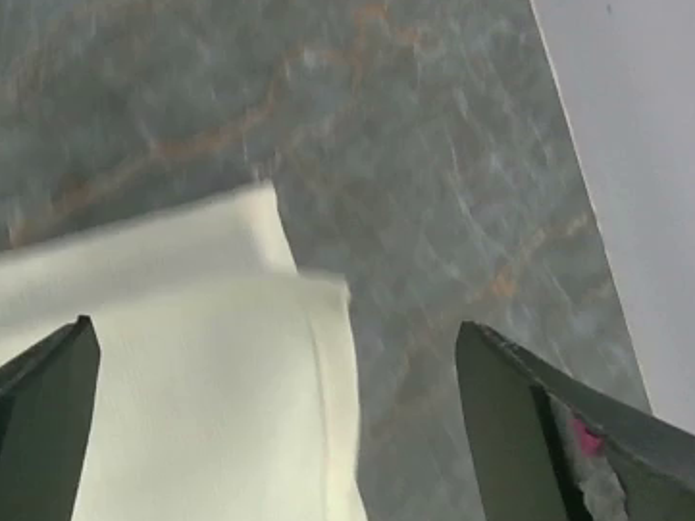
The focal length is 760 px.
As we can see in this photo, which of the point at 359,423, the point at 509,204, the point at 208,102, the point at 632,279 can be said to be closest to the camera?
the point at 208,102

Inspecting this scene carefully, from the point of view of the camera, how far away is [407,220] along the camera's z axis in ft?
0.809

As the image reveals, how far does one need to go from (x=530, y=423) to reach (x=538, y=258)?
0.573 ft

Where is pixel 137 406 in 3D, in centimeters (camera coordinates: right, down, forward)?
(-5.6, 3.9, 19.8)

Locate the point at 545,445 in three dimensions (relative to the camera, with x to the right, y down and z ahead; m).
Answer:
(0.026, 0.025, 0.103)

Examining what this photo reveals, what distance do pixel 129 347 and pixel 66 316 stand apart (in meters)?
0.019

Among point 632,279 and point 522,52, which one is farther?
point 632,279

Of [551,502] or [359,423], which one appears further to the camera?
[359,423]

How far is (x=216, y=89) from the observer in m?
0.212

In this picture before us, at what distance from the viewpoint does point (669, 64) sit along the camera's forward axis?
283mm

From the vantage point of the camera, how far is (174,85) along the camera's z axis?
20.5 cm

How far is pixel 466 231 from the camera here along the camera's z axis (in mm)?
260

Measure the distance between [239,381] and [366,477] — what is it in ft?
0.176

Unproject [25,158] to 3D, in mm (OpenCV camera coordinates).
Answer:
(-82, -26, 184)

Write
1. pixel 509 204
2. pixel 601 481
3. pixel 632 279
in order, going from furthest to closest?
pixel 632 279
pixel 509 204
pixel 601 481

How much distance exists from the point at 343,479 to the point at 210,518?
0.044m

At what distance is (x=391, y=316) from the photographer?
24.2cm

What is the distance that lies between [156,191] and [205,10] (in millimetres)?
55

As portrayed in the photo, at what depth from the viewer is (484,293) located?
0.864 feet

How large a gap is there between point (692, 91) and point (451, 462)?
6.27 inches

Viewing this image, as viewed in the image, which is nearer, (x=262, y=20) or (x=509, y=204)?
(x=262, y=20)

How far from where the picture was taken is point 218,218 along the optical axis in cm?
21.2

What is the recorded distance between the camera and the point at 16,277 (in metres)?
0.182
